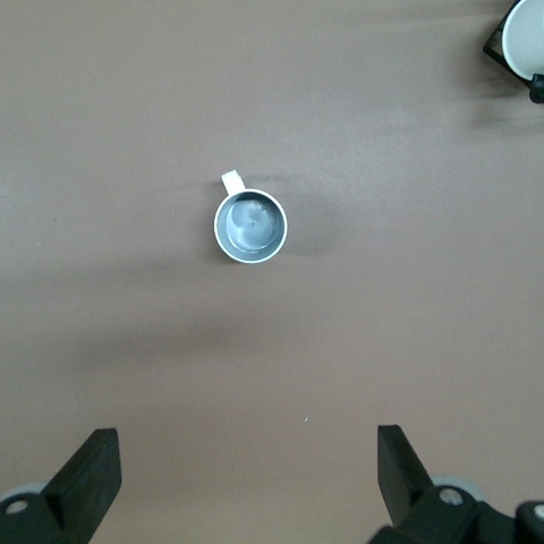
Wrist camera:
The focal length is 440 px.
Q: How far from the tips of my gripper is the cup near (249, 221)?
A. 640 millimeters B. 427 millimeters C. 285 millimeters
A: B.
